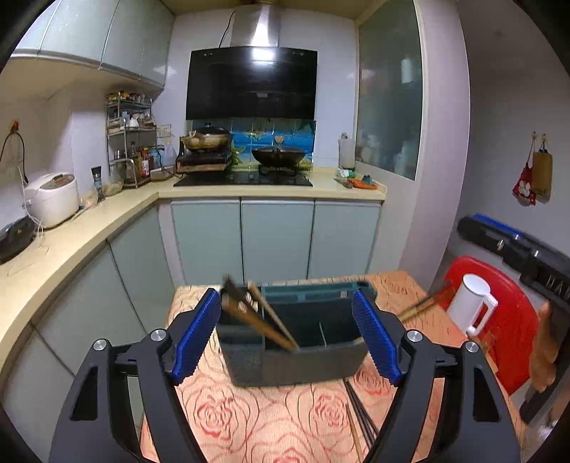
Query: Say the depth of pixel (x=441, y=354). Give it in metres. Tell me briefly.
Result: Maybe 0.062 m.
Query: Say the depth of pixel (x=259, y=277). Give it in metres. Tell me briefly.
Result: Maybe 1.250 m.
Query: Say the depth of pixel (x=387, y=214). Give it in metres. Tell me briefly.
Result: Maybe 1.081 m.
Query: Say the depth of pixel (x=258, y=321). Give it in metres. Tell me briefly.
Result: Maybe 0.175 m.
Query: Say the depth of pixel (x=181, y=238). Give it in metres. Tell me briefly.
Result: Maybe 1.099 m.
